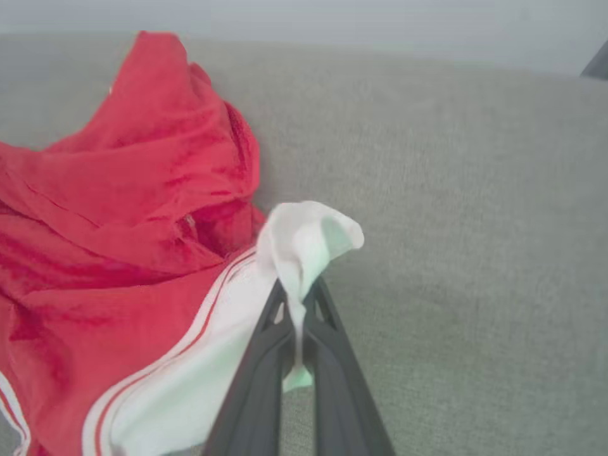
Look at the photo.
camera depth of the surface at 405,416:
18 cm
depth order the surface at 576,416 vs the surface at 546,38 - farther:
the surface at 546,38
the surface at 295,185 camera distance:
24 cm
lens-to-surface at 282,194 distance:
23 cm
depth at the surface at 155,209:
20 cm
